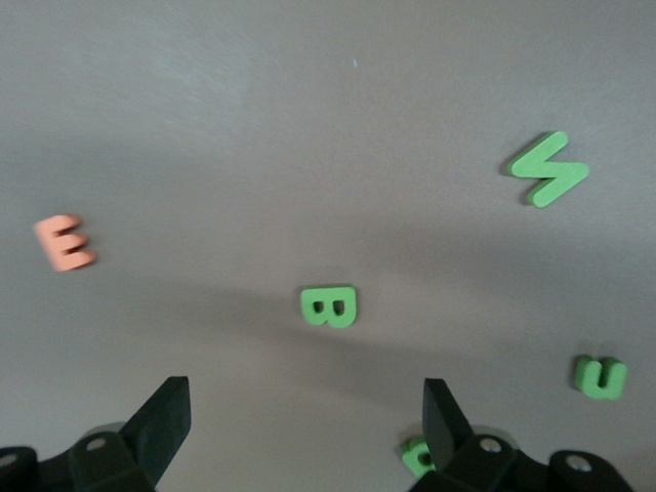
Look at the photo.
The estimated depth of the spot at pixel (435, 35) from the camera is 8.0 inches.
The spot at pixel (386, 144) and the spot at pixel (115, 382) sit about 9.1 inches from each other.
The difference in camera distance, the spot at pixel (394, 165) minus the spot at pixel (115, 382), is -1.6 inches.
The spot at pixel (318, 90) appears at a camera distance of 8.3 inches.
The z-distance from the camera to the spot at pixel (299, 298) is 9.4 inches.
